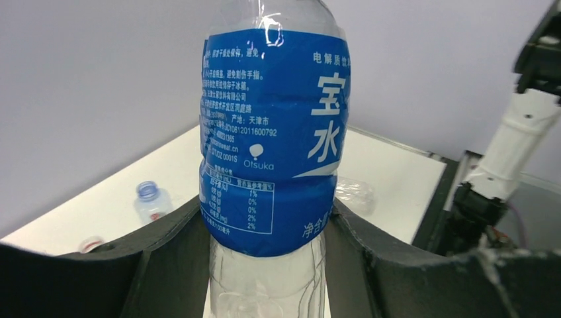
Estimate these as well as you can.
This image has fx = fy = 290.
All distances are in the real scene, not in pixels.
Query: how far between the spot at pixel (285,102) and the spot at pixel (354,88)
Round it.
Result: ~87 centimetres
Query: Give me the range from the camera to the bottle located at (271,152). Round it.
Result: ~9 centimetres
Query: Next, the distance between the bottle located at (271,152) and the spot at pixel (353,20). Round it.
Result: ~83 centimetres
